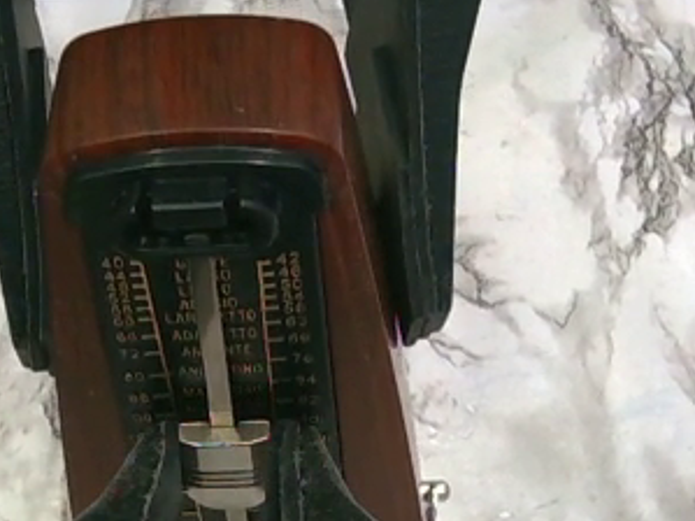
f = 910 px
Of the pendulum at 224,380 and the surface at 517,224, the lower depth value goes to the pendulum at 224,380.
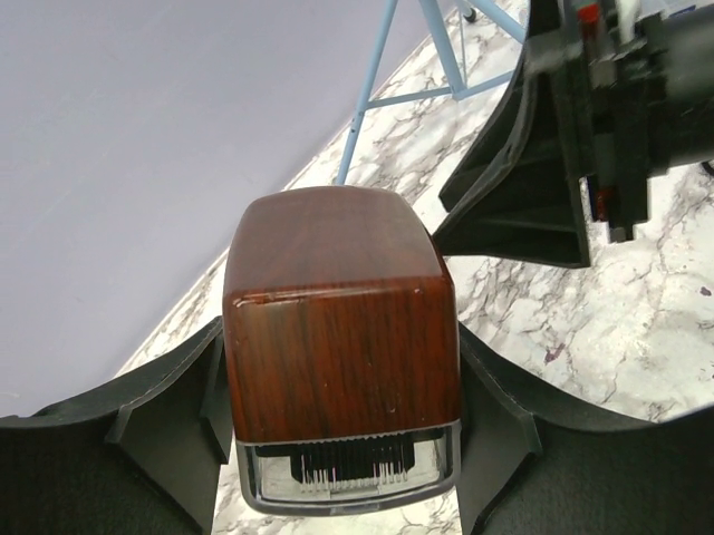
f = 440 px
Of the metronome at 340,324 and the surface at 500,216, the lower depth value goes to the metronome at 340,324.
